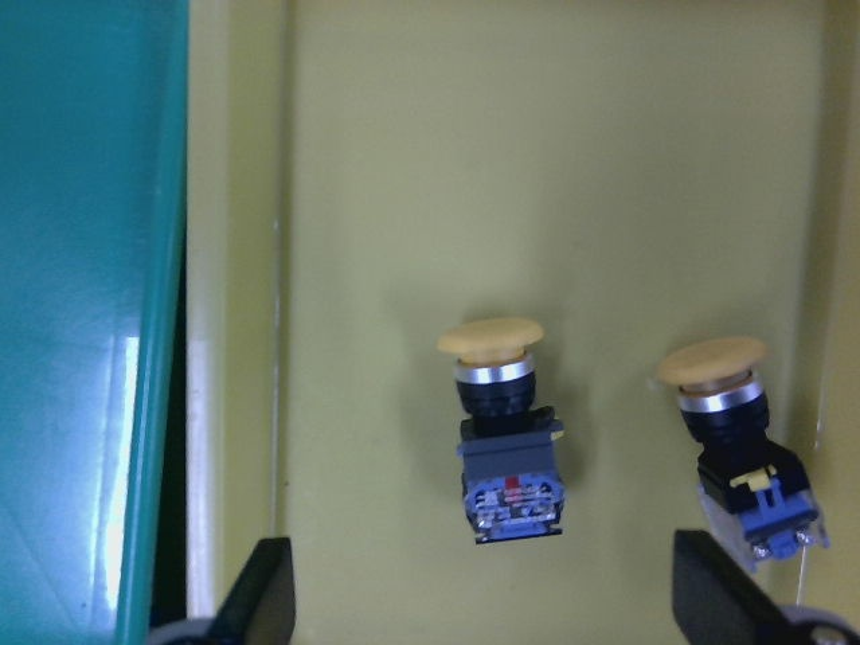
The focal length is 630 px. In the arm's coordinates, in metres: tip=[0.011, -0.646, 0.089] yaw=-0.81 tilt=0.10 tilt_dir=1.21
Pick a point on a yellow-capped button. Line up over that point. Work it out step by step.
Yellow-capped button: pixel (493, 341)
Going straight down, the gripper lands at: (474, 480)
Offset right in the image ~ 0.007 m
Offset up in the image ~ 0.050 m
Image right, in the arm's axes = (cos(yaw), sin(yaw)) = (cos(-0.81), sin(-0.81)) = (0.689, -0.724)
Image up, in the arm's axes = (-sin(yaw), cos(yaw)) = (0.724, 0.689)
Move = offset right * image right + offset up * image up = 0.007 * (0.689, -0.724) + 0.050 * (0.724, 0.689) = (0.041, 0.029) m
Goal = tip + move = (0.011, -0.646) + (0.041, 0.029) = (0.052, -0.617) m
Length of the move = sqrt(0.041**2 + 0.029**2) = 0.050 m
Lined up before the move (within 0.02 m)? 0.050 >= 0.02, so no
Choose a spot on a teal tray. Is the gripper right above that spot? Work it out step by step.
Teal tray: pixel (90, 67)
Going straight down, the gripper lands at: (474, 480)
Offset right in the image ~ -0.147 m
Offset up in the image ~ 0.159 m
Image right, in the arm's axes = (cos(yaw), sin(yaw)) = (cos(-0.81), sin(-0.81)) = (0.689, -0.724)
Image up, in the arm's axes = (-sin(yaw), cos(yaw)) = (0.724, 0.689)
Move = offset right * image right + offset up * image up = -0.147 * (0.689, -0.724) + 0.159 * (0.724, 0.689) = (0.014, 0.216) m
Goal = tip + move = (0.011, -0.646) + (0.014, 0.216) = (0.025, -0.430) m
Length of the move = sqrt(0.014**2 + 0.216**2) = 0.216 m
Lined up (within 0.02 m)? 0.216 >= 0.02, so no
